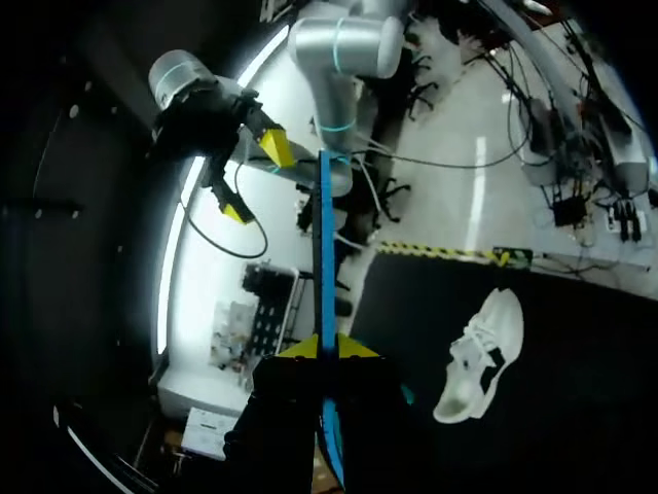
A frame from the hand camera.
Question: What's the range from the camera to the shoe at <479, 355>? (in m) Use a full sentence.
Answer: The distance from the camera to the shoe at <479, 355> comes out to 0.28 m.

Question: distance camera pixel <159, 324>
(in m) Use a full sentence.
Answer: From the lens, pixel <159, 324> is about 2.26 m away.

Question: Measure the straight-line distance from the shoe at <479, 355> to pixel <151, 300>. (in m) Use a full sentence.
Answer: distance from the shoe at <479, 355> to pixel <151, 300> is roughly 3.43 m

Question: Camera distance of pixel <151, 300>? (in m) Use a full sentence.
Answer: Along the camera's viewing axis, pixel <151, 300> is 2.25 m out.

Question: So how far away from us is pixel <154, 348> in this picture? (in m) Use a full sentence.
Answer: The distance from the camera to pixel <154, 348> is 2.21 m.

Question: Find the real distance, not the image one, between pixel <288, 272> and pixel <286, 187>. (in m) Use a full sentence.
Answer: The straight-line distance between pixel <288, 272> and pixel <286, 187> is 1.22 m.

